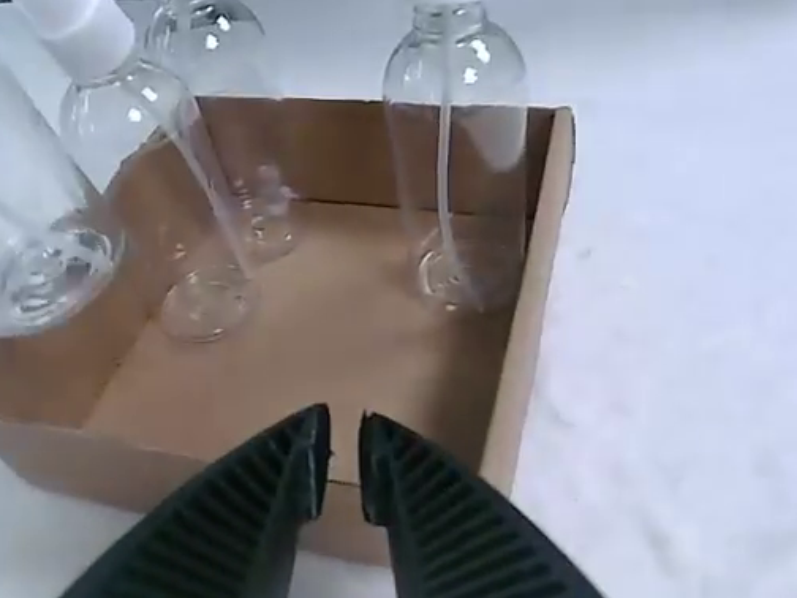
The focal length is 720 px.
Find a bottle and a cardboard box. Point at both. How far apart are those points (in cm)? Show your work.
Bottle: pixel (456, 84), depth: about 19.2 cm
Cardboard box: pixel (105, 412), depth: about 26.2 cm
Offset in the image plane: about 15.3 cm
Depth offset = 26.2 - 19.2 = 7.0 cm
Total distance = sqrt(offset in the image plane^2 + depth offset^2) = sqrt(15.3^2 + 7.0^2) = 16.8 cm
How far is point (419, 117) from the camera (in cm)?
19.9
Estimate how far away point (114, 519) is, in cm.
23.8
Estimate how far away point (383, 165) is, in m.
0.299
